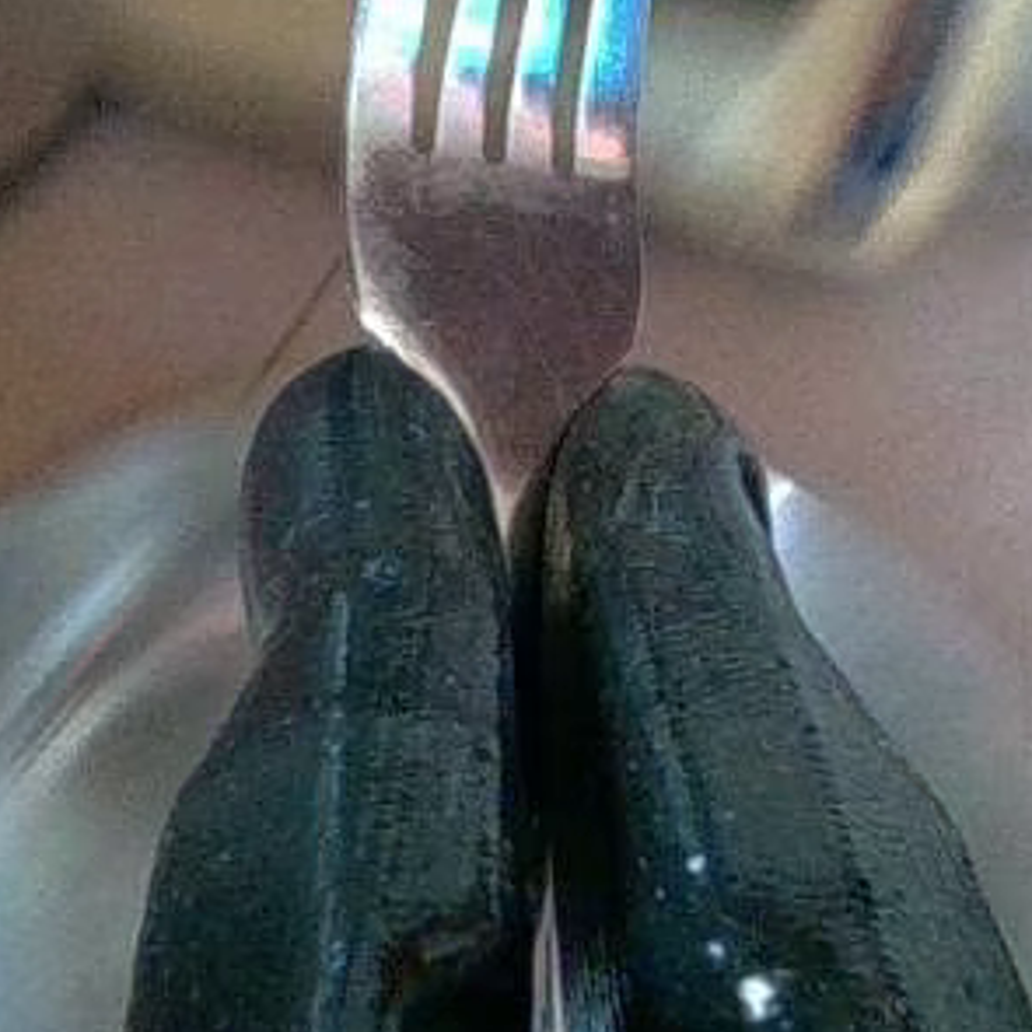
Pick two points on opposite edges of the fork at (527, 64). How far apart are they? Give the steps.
True span ≈ 2.3 cm
Endpoints: (349, 53), (643, 72)
Apparent span = √((643 - 349)² + (72 - 53)²) = 295 px
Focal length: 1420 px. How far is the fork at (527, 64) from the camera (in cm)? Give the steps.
Distance = focal length × true span / apparent span = 1420 × 2.3 / 295 = 11.1 cm
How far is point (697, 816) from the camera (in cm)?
6.1
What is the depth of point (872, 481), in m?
0.300
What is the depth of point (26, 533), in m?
0.251
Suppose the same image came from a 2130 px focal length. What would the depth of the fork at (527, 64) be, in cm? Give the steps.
Distance = focal length × true span / apparent span = 2130 × 2.3 / 295 = 16.6 cm
